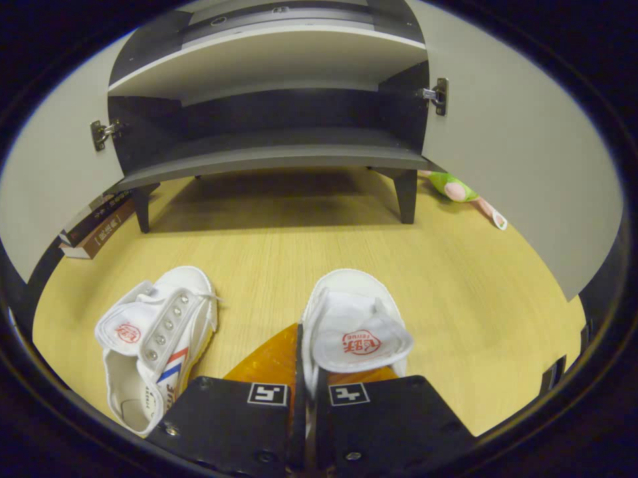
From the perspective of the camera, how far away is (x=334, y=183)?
43.1cm

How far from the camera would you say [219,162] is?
231mm

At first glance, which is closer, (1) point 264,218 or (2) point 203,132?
(1) point 264,218

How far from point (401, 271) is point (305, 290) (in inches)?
4.80

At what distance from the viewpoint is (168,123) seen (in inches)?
12.64

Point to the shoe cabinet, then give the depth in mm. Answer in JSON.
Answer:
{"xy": [278, 156], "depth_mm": 237}

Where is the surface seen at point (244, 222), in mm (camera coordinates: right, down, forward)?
(-122, -32, 330)

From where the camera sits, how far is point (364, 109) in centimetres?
45.4

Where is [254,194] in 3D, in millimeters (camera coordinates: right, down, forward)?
(-128, -102, 401)

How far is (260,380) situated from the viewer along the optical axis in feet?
0.241

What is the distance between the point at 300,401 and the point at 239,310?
16.6 centimetres

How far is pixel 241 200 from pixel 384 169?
0.264 m

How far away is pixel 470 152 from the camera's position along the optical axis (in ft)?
0.497

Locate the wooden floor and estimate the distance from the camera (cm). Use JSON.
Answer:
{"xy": [478, 279], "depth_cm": 22.9}

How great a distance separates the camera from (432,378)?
0.138 meters

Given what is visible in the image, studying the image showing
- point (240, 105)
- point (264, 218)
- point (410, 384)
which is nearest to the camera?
point (410, 384)

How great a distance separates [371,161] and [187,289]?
0.257m

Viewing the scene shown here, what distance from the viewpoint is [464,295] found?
0.695ft

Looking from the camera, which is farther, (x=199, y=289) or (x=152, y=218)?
(x=152, y=218)
